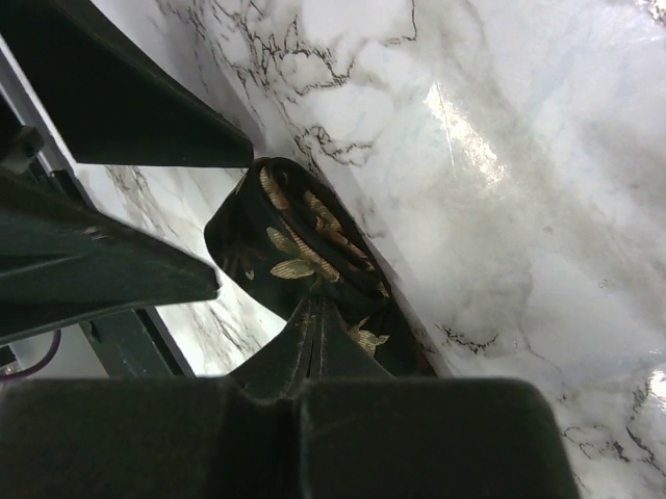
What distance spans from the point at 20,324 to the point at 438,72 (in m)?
0.14

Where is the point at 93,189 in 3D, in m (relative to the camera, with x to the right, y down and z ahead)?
(-0.174, -0.044, 0.291)

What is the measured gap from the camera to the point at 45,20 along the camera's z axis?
12.9 cm

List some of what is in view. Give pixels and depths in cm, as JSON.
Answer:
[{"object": "small coil", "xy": [286, 250], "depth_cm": 13.7}]

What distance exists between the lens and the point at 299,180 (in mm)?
147

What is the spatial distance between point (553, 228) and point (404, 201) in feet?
0.15

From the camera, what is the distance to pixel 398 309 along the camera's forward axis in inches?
6.07

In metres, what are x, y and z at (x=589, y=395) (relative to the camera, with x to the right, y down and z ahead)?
(0.077, 0.044, 0.122)

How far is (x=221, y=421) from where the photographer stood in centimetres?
3.6

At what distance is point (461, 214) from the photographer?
12.9cm

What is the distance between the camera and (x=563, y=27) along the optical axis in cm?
9.7

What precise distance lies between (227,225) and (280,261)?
0.081 feet

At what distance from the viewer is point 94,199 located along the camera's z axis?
0.29 metres

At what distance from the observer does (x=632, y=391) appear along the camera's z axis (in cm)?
11.4

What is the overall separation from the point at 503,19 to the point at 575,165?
0.04m

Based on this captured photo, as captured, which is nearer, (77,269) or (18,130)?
(77,269)

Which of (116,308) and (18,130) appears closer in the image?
(116,308)

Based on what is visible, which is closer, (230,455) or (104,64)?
(230,455)
